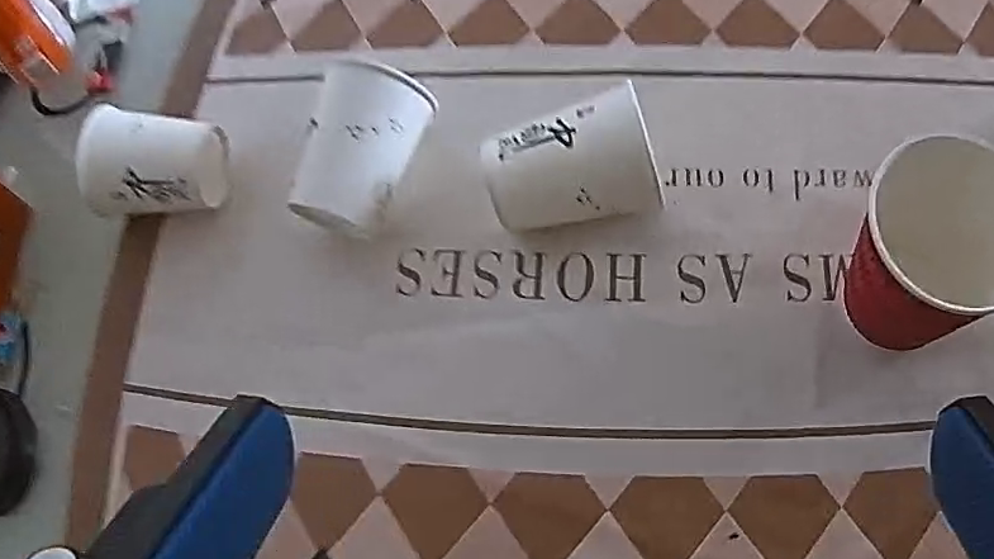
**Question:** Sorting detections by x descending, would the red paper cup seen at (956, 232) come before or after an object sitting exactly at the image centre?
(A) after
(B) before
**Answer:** B

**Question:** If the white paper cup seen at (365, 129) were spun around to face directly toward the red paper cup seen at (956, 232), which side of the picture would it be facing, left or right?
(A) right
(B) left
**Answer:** A

